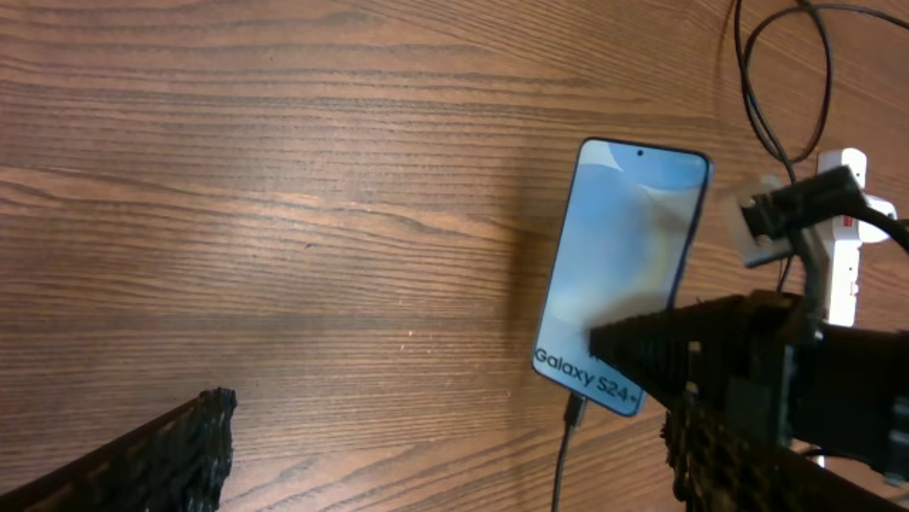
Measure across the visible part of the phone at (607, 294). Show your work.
Physical size ≈ 15.8 cm
Endpoints: (579, 393), (650, 145)
Apparent size = sqrt((650 - 579)^2 + (393 - 145)^2) = 258 px
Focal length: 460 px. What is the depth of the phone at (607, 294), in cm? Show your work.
Depth = focal length * physical size / apparent size = 460 * 15.8 / 258 = 28.2 cm
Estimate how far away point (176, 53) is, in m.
0.248
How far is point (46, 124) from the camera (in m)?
0.225
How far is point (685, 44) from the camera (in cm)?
42.4
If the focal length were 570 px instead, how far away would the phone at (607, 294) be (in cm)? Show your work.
Depth = focal length * physical size / apparent size = 570 * 15.8 / 258 = 34.9 cm
